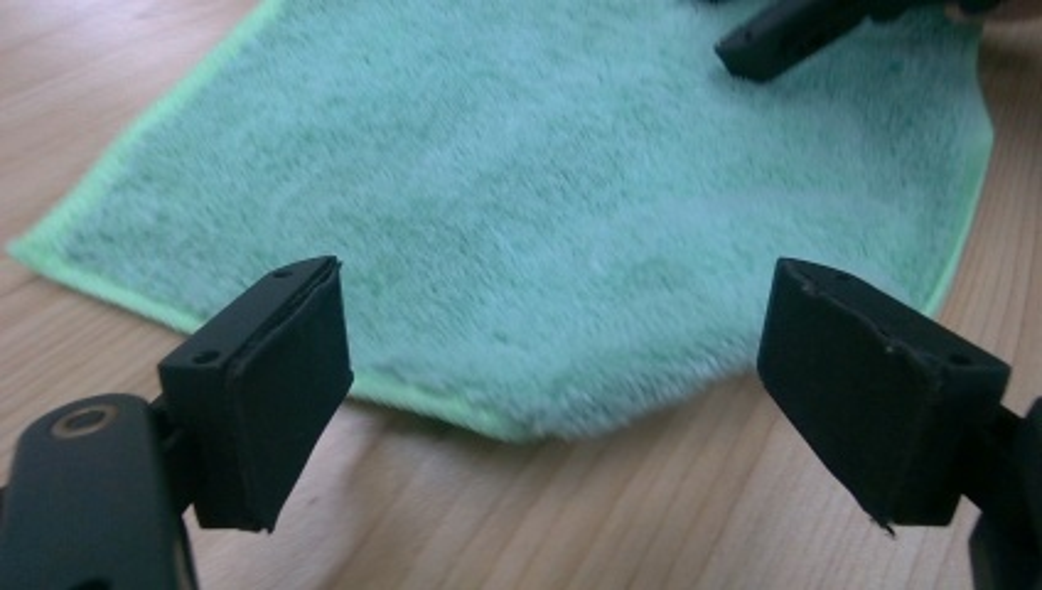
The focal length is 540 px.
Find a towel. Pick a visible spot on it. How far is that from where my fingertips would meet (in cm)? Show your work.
Where the fingertips would meet: at (544, 272), depth ~ 10.8 cm
Towel: at (559, 190), depth ~ 15.8 cm
Forward = object depth - fingertip depth = 15.8 - 10.8 = 5.0 cm
Right of the fingertips ~ 0.6 cm
Down from the fingertips ~ -2.6 cm
Distance = sqrt(forward**2 + right**2 + down**2) = sqrt(5.0**2 + 0.6**2 + (-2.6)**2) = 5.7 cm
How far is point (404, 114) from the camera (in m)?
0.167
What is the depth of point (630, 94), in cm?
18.0
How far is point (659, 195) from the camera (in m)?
0.163
